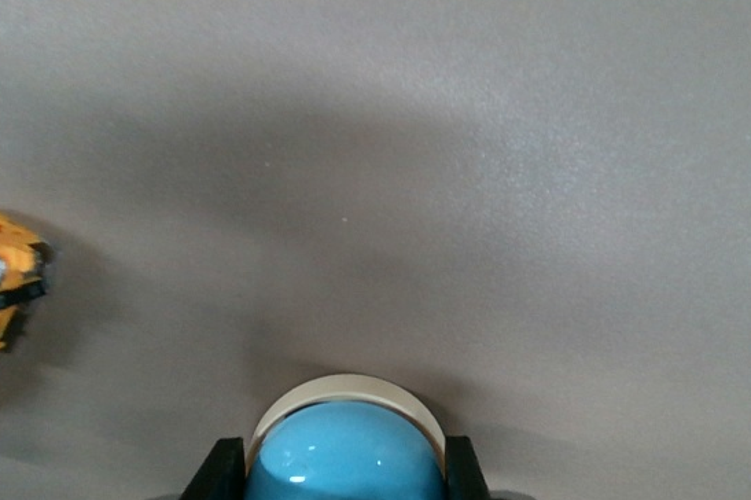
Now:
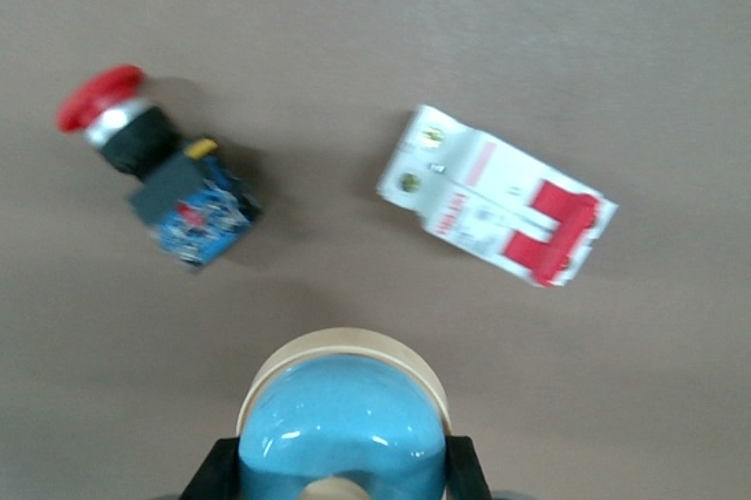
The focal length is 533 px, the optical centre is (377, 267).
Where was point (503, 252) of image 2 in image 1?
out of view
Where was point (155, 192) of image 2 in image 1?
out of view
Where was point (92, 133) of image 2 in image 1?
out of view
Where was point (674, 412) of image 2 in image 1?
out of view
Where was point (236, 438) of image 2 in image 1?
on the gripper
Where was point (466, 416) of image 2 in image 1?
out of view
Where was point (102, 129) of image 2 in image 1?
out of view
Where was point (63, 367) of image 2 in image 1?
out of view
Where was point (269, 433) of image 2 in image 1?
moved
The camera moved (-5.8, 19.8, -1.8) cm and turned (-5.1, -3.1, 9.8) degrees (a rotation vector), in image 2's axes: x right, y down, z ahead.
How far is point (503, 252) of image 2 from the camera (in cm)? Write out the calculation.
Same point in image 1: out of view, so can't triangulate
Depth ≈ 16.9 cm
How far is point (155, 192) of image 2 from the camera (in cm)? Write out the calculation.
Same point in image 1: out of view, so can't triangulate
Depth ≈ 20.3 cm
